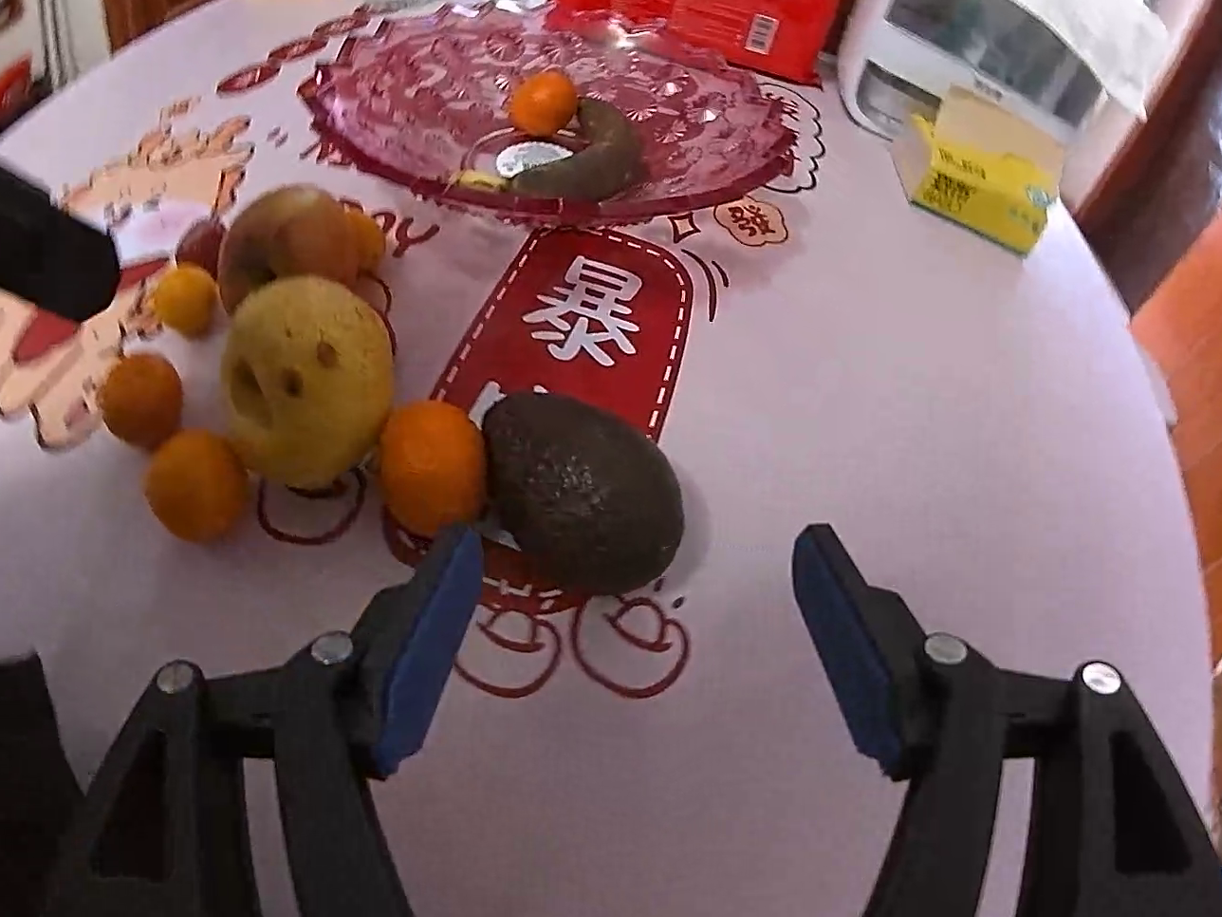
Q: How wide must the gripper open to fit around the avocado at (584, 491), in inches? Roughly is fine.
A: Approximately 2 inches.
